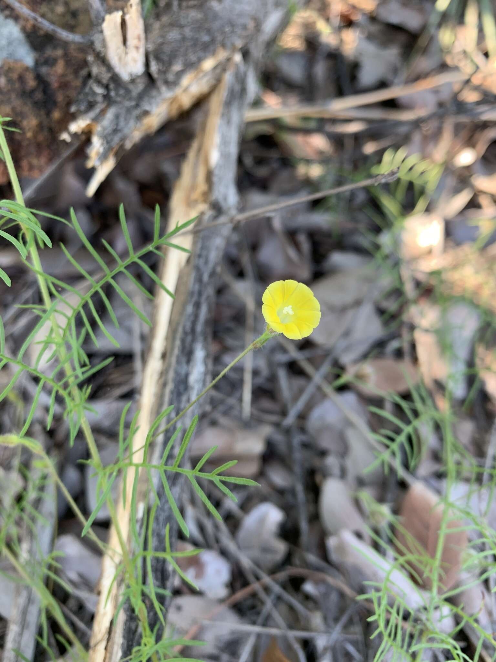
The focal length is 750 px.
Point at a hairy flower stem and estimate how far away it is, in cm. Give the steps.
Position in the image: (222, 374)
Edge pixels: (135, 449), (270, 330)
Span in pixels = √((270 − 135)² + (449 − 330)²) = 180 px
Actual span ≈ 4.5 cm
Distance = focal length × actual span / span in pixels = 750 × 4.5 / 180 = 18.8 cm
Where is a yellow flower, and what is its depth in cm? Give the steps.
Position in the image: (291, 309)
Edge pixels: (268, 286), (311, 331)
Span in pixels = √((311 − 268)² + (331 − 286)²) = 62 px
Actual span ≈ 1.7 cm
Distance = focal length × actual span / span in pixels = 750 × 1.7 / 62 = 20.6 cm
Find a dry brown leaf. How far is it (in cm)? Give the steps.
Position in the image: (428, 535)
Edge pixels: (412, 485), (450, 586)
Span in pixels = √((450 − 412)² + (586 − 485)²) = 108 px
Actual span ≈ 4.1 cm
Distance = focal length × actual span / span in pixels = 750 × 4.1 / 108 = 28.5 cm
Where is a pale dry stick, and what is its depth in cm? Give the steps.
Position in the image: (276, 581)
Edge pixels: (181, 637), (403, 621)
Span in pixels = √((403 − 181)² + (637 − 621)²) = 223 px
Actual span ≈ 8.4 cm
Distance = focal length × actual span / span in pixels = 750 × 8.4 / 223 = 28.3 cm
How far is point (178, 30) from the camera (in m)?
0.271
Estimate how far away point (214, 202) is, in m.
0.286
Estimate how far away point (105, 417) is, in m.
0.307
